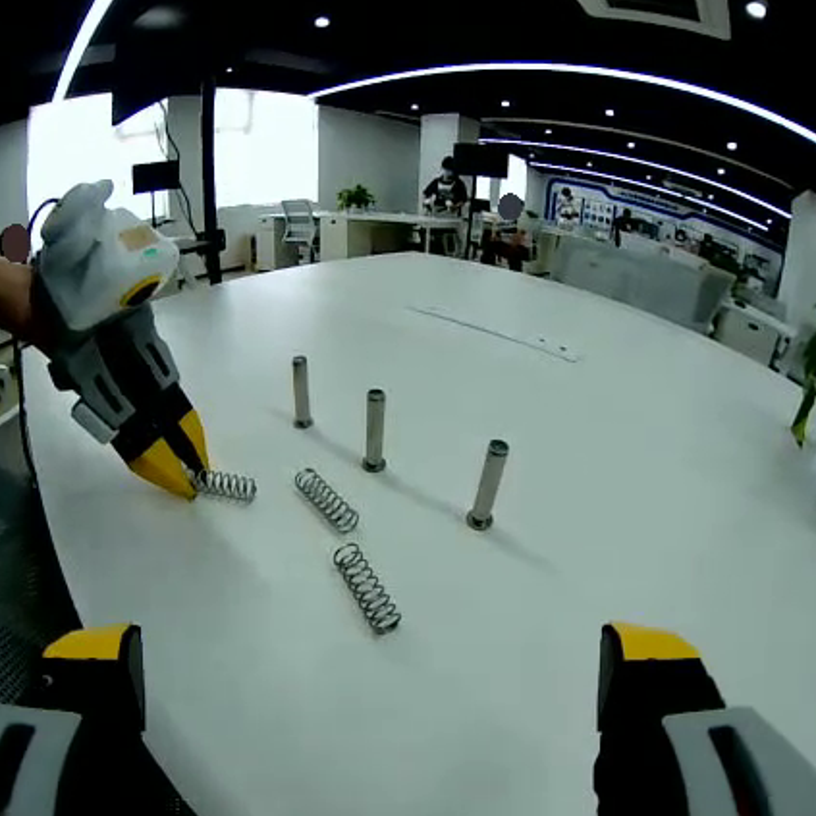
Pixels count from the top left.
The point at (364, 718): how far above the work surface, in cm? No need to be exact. 0
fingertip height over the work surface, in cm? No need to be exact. 6
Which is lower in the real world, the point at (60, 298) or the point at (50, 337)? point at (50, 337)
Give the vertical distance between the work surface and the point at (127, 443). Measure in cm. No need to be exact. 5
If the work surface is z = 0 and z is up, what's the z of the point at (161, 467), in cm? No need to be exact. 3
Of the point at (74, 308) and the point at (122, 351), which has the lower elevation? point at (122, 351)
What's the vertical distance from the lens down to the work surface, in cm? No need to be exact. 18
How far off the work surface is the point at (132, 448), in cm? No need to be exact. 5
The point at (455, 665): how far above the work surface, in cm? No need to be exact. 0
